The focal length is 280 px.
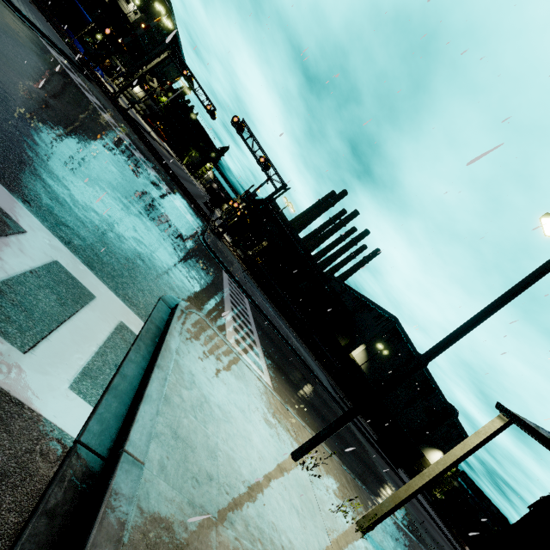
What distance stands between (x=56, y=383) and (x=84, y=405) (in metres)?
0.41

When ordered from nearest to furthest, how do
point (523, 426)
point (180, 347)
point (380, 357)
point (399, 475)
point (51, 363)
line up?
point (51, 363) → point (180, 347) → point (523, 426) → point (399, 475) → point (380, 357)

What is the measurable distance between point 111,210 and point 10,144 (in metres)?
2.64

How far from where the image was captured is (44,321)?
3.52 metres

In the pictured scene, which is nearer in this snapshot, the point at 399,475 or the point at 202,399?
the point at 202,399

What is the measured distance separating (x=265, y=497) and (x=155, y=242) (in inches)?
320

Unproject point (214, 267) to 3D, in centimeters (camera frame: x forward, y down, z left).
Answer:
(1678, -45, 370)

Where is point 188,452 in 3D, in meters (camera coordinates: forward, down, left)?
(3.84, 2.48, 1.21)

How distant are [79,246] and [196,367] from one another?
3322 mm

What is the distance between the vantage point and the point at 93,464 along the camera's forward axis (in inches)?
111

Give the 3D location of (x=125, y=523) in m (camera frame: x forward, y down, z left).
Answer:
(2.48, 2.25, 1.35)

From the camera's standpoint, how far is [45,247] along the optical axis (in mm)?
4484

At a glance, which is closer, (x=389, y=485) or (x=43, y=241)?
(x=43, y=241)

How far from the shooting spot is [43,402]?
2.86 m

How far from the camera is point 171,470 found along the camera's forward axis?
133 inches

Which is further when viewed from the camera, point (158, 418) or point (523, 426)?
point (523, 426)

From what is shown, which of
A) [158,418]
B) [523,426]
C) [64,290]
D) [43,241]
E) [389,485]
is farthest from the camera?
[389,485]

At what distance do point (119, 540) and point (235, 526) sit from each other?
1917mm

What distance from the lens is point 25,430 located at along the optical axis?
8.38 ft

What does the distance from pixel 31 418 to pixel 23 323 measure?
1.18 m

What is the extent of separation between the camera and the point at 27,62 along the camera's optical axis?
35.0 feet

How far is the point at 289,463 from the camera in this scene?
6.59 meters

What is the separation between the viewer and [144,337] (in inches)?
202
